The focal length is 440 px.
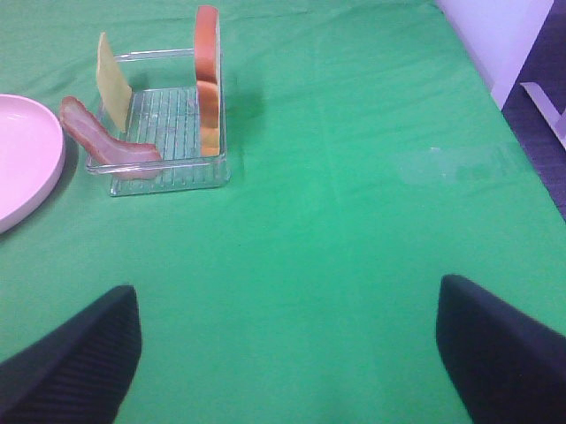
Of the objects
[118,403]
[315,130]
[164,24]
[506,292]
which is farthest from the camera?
[164,24]

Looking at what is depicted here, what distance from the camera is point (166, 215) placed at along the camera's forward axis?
0.435 m

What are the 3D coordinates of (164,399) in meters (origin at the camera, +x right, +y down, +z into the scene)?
(-0.087, 0.149, 0.327)

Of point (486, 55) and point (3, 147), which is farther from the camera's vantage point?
point (486, 55)

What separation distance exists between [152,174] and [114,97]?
0.112 meters

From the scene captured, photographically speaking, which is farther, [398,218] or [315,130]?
[315,130]

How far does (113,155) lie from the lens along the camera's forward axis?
17.68 inches

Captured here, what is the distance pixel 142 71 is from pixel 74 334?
551mm

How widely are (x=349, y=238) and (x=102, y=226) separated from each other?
0.236 m

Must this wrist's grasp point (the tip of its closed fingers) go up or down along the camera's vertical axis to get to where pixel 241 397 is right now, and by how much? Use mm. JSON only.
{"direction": "down", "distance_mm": 117}

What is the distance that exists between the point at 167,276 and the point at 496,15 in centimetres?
57.3

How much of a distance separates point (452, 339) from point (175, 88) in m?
0.514

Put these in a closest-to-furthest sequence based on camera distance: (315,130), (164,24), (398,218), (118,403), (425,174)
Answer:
(118,403) → (398,218) → (425,174) → (315,130) → (164,24)

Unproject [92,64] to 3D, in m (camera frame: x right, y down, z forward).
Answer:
(-0.254, -0.175, 0.595)

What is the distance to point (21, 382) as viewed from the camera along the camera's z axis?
7.3 centimetres

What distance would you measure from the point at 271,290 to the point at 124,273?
131 mm

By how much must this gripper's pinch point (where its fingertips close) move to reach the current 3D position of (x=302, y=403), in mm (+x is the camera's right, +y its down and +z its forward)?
(14, 119, 203)

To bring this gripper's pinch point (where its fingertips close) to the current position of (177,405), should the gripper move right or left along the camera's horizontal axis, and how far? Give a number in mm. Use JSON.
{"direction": "left", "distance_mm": 77}

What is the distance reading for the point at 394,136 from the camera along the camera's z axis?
502 mm

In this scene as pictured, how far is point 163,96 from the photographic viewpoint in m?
0.552

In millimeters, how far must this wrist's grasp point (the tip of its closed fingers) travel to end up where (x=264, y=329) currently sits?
251

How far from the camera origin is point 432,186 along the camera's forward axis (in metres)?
0.454

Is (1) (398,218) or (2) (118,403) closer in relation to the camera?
(2) (118,403)

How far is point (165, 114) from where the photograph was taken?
1.740 ft

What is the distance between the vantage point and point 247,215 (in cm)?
43.3

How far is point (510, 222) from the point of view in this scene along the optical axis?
16.71 inches

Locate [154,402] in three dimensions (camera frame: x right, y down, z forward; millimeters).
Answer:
(-94, 151, 326)
